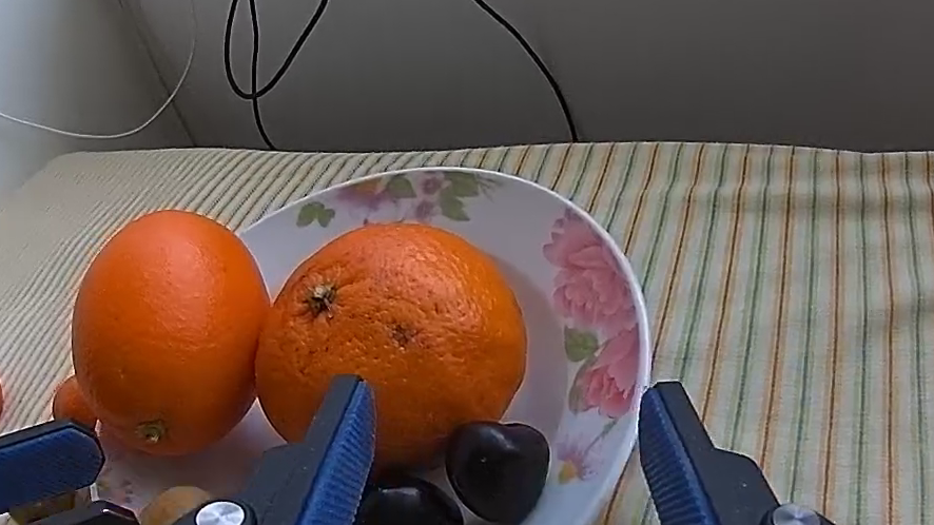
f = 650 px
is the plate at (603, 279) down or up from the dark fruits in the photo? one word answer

up

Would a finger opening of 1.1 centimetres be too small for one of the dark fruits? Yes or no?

yes

